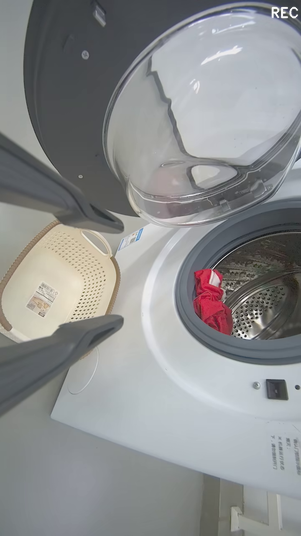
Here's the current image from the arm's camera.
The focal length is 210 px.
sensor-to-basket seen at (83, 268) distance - 23.5 inches.
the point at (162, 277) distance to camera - 20.1 inches.
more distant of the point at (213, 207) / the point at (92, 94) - The point at (213, 207).
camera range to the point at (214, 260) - 20.7 inches.
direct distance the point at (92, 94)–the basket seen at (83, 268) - 17.6 inches.
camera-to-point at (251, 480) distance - 7.4 inches.
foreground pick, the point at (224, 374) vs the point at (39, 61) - The point at (39, 61).
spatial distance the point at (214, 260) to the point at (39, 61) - 18.6 inches.
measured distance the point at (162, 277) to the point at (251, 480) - 14.8 inches.
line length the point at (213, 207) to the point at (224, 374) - 9.9 inches.
